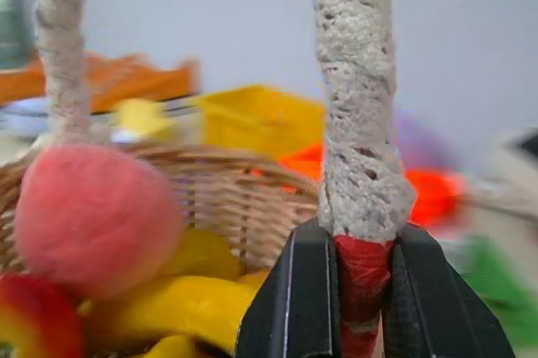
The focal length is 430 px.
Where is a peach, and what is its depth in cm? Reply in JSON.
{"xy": [94, 220], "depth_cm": 17.5}
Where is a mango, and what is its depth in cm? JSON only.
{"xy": [9, 354], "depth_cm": 15.2}
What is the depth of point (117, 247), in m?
0.18
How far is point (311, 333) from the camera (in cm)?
6.0
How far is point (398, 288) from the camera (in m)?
0.07
